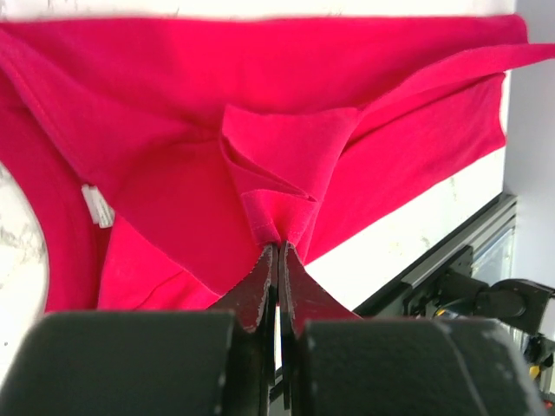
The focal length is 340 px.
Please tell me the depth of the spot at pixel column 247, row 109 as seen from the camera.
27.3 centimeters
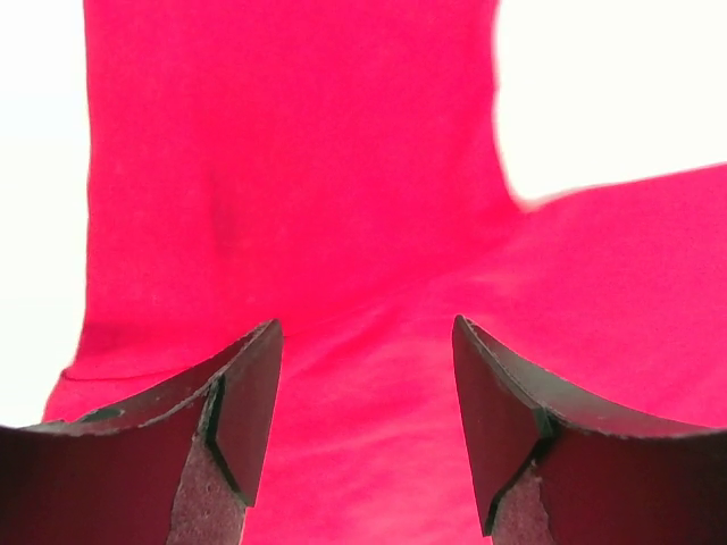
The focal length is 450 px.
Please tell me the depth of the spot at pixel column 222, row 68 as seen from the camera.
17.4 centimeters
